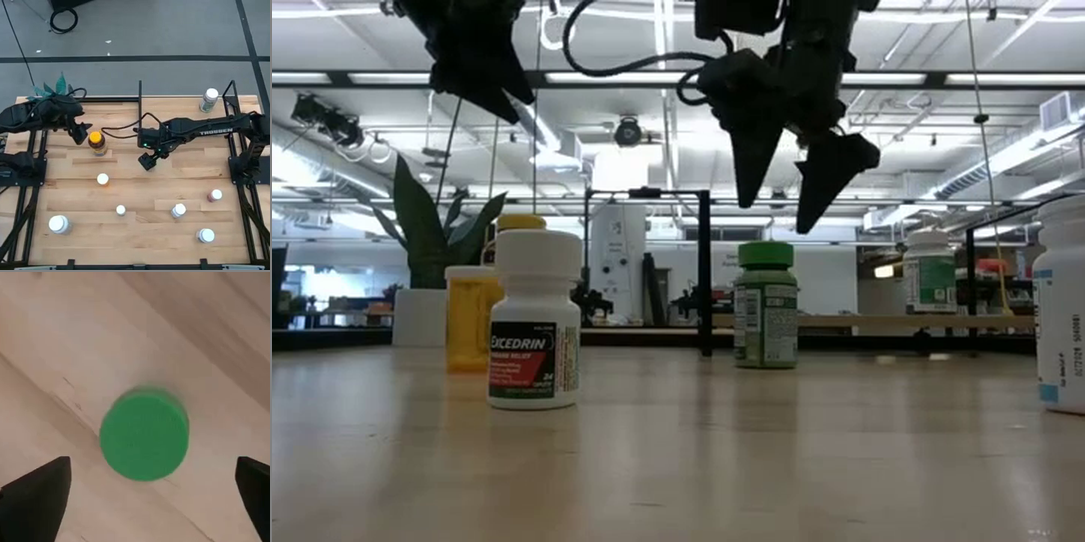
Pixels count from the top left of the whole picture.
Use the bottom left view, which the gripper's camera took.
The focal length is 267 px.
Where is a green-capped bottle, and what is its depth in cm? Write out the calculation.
Pixel: (144, 434)
Edge pixels: (99, 433), (188, 433)
Size in pixels = 188 - 99 = 89 px
Real size ≈ 4.4 cm
Depth = focal length · real size / size in pixels = 267 · 4.4 / 89 = 13.2 cm
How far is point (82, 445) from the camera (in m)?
0.238
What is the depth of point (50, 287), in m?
0.218
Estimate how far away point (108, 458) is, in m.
0.133
